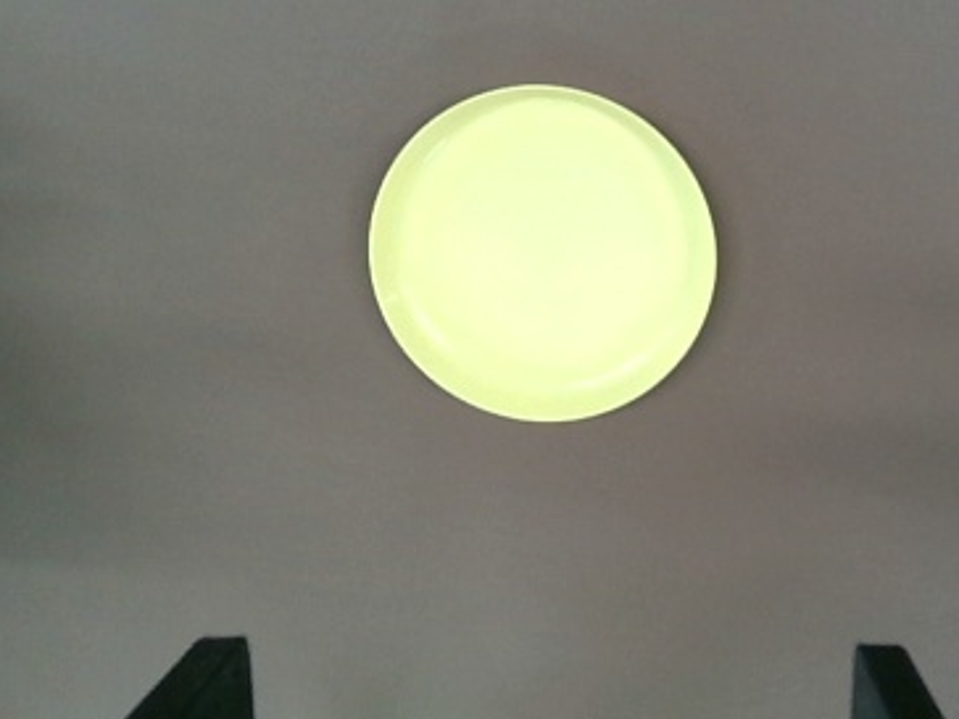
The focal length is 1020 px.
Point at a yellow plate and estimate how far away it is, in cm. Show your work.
Position in the image: (538, 243)
Edge pixels: (370, 252), (715, 252)
Span in the image = 715 − 370 = 345 px
Physical span ≈ 18.7 cm
Distance = focal length × physical span ÷ span in the image = 1020 × 18.7 ÷ 345 = 55.3 cm
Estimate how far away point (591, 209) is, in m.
0.549
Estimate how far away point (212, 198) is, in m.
0.561
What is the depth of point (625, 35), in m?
0.527
